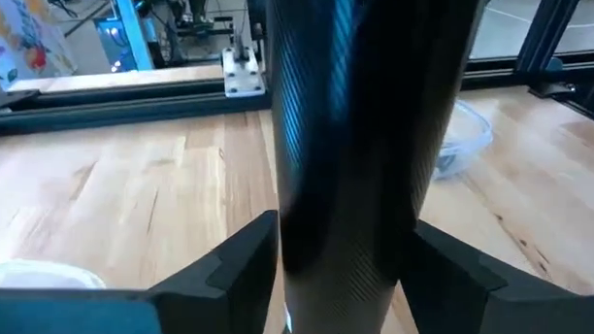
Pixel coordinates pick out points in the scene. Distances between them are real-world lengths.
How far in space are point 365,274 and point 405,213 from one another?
2.0 centimetres

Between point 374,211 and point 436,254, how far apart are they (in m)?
0.019

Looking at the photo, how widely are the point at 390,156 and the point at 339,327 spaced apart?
0.060m

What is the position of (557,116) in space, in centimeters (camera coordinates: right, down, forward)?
(34.5, -6.6, 40.3)

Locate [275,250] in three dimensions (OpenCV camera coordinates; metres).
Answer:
(-0.006, 0.025, 0.094)

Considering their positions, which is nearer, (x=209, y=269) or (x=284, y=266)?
(x=209, y=269)

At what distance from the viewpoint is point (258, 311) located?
3.07 inches

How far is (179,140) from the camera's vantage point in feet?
1.230

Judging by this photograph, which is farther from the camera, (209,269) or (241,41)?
(241,41)

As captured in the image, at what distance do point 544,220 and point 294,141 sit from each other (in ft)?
0.957

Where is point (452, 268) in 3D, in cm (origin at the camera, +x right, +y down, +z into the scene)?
(3.4, 2.2, 6.6)

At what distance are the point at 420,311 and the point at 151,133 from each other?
1.247 ft

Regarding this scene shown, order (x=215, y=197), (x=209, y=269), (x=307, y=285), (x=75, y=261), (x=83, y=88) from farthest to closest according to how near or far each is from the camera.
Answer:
(x=83, y=88) > (x=215, y=197) > (x=75, y=261) > (x=307, y=285) > (x=209, y=269)

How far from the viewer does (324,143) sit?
0.210 feet

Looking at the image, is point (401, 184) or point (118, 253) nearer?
point (401, 184)

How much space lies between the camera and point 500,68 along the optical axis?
1.588 ft

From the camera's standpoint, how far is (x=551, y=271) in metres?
0.222

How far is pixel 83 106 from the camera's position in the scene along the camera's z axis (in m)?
0.397

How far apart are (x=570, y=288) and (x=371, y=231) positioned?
0.230 m

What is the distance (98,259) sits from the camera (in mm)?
242

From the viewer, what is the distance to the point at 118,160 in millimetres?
346

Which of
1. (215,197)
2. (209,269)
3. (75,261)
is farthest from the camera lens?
(215,197)

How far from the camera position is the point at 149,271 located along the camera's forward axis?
0.234 meters
